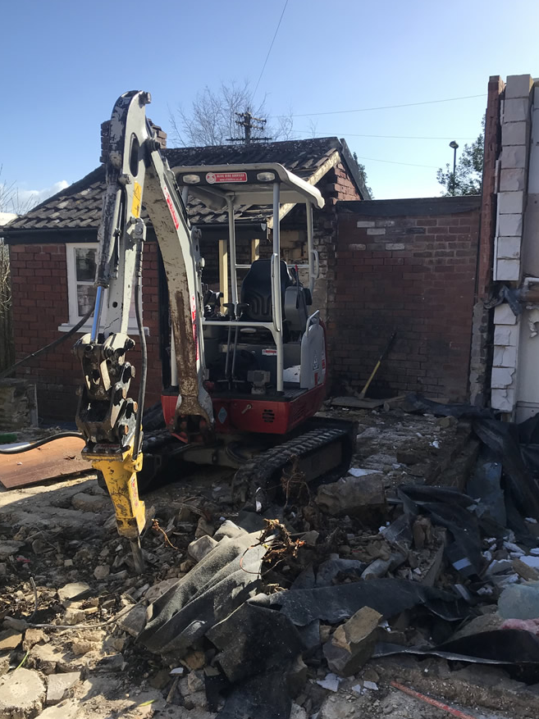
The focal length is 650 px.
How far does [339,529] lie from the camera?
16.2 ft

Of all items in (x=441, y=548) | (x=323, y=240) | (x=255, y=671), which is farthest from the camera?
(x=323, y=240)

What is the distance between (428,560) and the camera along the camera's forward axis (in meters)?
4.78

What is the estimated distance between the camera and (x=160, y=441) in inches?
254

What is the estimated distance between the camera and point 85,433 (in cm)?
401

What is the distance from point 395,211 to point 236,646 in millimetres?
8727

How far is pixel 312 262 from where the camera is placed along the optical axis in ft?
24.3

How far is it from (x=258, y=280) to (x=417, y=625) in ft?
13.7

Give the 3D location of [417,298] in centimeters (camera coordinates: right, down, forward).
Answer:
(248, -103, 1086)

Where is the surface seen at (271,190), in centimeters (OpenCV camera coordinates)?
(3, -180, 695)

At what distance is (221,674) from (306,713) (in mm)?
501

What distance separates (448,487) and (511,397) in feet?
12.6

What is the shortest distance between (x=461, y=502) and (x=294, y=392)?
6.27ft

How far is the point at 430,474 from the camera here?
6.78m

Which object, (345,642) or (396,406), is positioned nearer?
(345,642)

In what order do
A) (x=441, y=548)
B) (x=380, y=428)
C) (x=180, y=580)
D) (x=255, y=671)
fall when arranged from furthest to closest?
(x=380, y=428)
(x=441, y=548)
(x=180, y=580)
(x=255, y=671)

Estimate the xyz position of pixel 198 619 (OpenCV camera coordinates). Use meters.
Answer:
(-0.41, 1.48, 3.65)

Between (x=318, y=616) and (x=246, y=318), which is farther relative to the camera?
(x=246, y=318)

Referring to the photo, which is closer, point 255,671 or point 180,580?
point 255,671

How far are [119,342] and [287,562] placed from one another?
183 centimetres

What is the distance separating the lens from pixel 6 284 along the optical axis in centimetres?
1233

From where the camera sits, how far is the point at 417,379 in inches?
431

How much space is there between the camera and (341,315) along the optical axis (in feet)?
37.5
